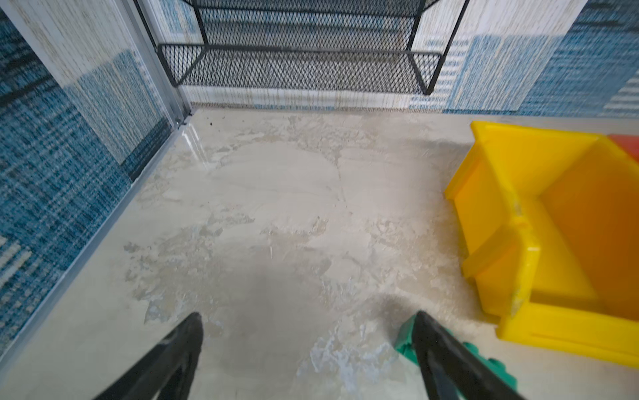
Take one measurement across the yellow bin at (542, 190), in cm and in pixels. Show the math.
Real size: about 18.2 cm
Opposite edges: (542, 129), (542, 346)
Size in the image = 346 - 129 = 217 px
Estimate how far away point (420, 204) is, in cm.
26.4
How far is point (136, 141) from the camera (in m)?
0.369
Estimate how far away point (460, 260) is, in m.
0.218
